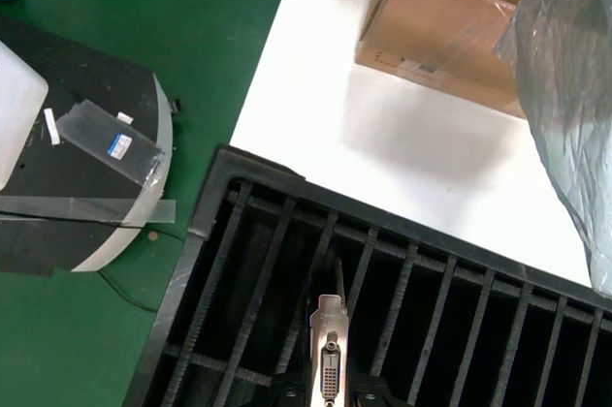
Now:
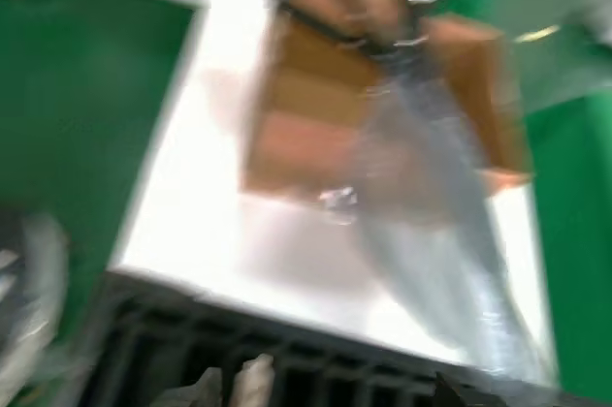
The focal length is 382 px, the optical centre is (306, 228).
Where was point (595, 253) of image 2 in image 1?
out of view
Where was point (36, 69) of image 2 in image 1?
out of view
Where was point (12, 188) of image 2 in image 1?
[126, 52]
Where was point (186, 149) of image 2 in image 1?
[303, 13]
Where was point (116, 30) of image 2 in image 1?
out of view
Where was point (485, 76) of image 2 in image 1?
out of view
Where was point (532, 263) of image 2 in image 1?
out of view
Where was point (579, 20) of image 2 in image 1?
out of view
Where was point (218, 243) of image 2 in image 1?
[326, 115]
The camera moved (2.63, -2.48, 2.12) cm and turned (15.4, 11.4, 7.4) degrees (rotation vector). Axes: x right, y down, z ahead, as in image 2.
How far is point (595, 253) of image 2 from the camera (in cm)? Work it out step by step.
Same point in image 1: out of view, so can't triangulate
Depth by eye ≈ 79.6 cm
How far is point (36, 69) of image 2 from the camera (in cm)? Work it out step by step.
Same point in image 1: out of view, so can't triangulate
Depth by eye ≈ 122.7 cm
